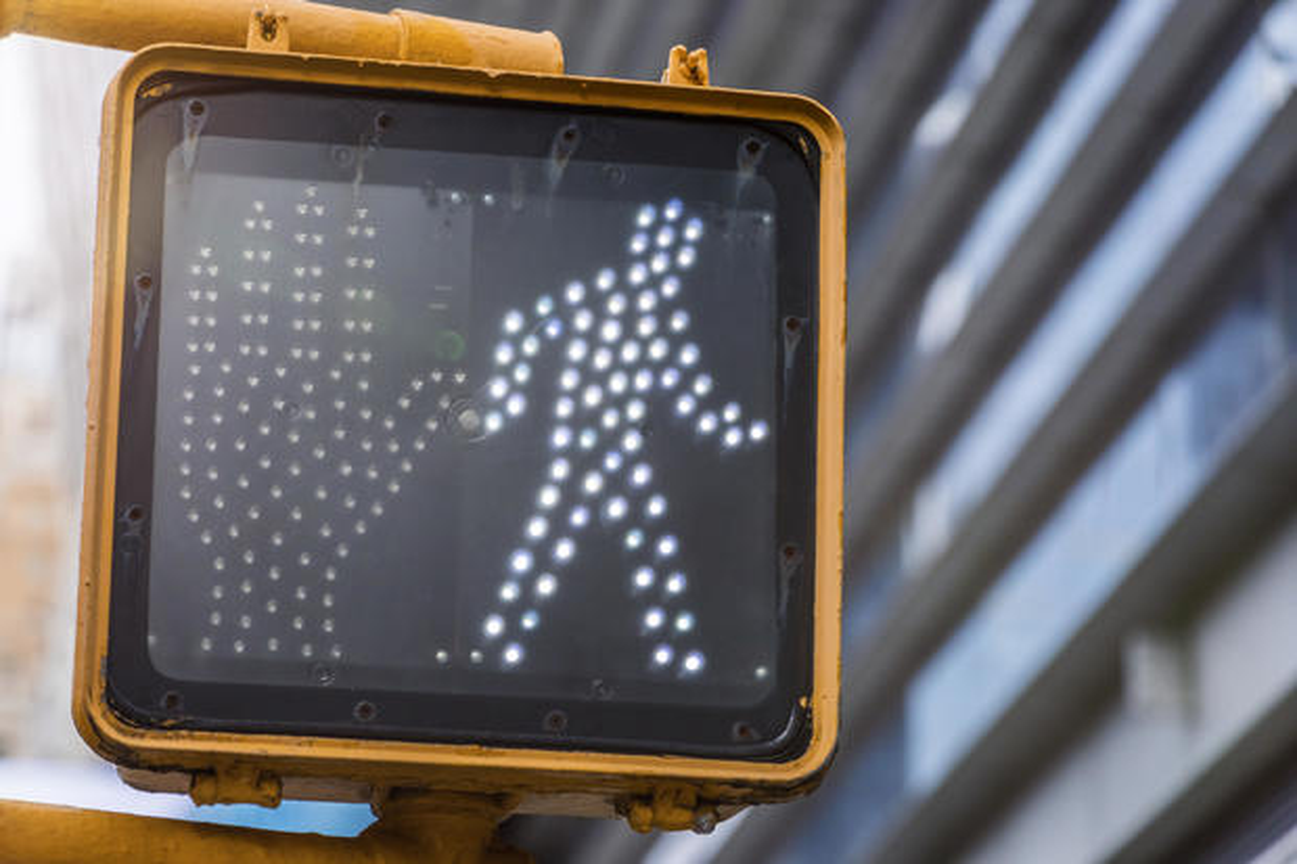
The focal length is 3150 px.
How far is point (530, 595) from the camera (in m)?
1.906
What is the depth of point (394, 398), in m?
1.913
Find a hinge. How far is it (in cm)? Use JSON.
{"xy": [670, 810], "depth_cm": 192.5}
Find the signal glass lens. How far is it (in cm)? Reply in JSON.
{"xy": [469, 423], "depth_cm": 191.6}
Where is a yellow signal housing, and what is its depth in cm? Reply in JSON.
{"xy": [394, 754], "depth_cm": 187.6}
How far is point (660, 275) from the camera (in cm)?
196.6
